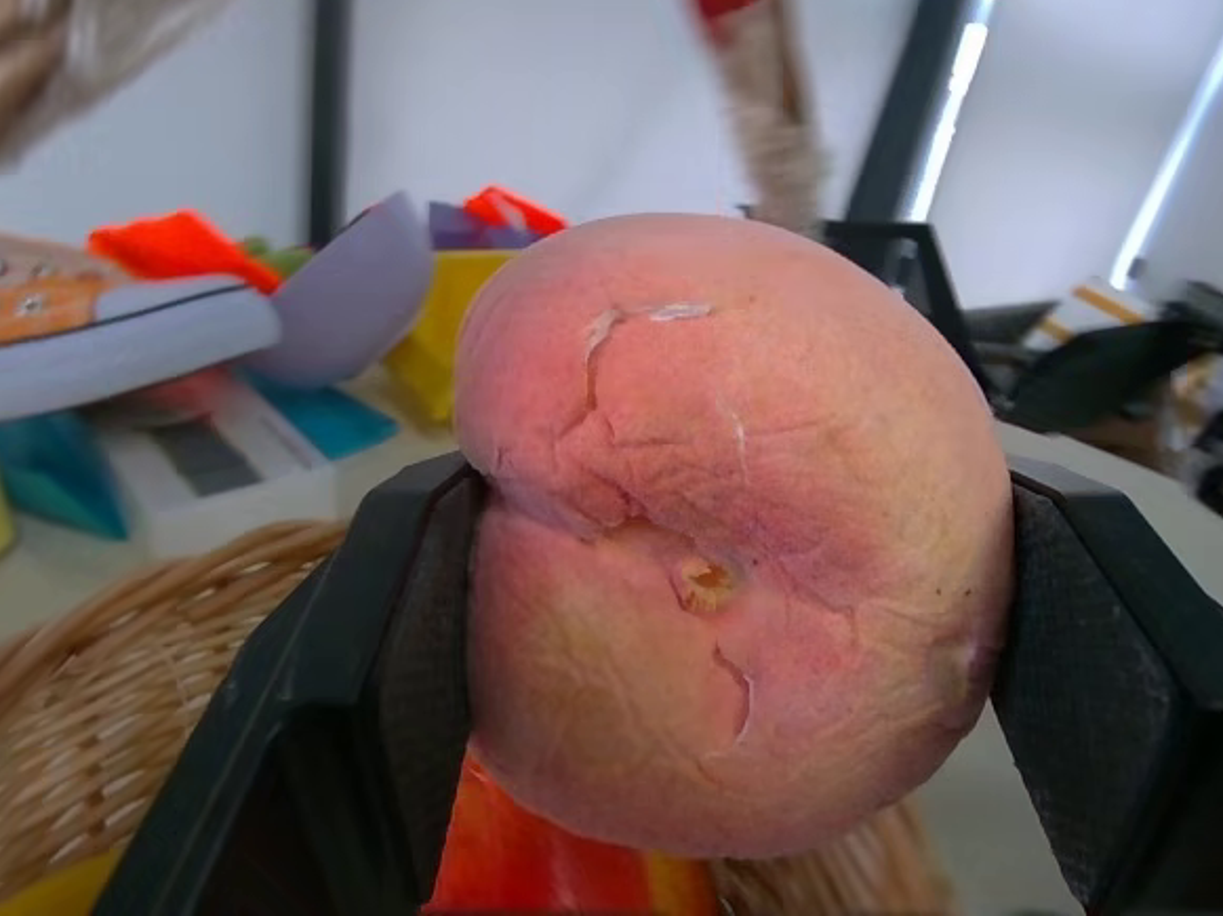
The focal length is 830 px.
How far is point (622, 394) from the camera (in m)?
0.075
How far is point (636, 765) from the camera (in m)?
0.078
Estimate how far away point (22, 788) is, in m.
0.192
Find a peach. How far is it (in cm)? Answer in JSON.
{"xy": [744, 542], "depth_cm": 7.4}
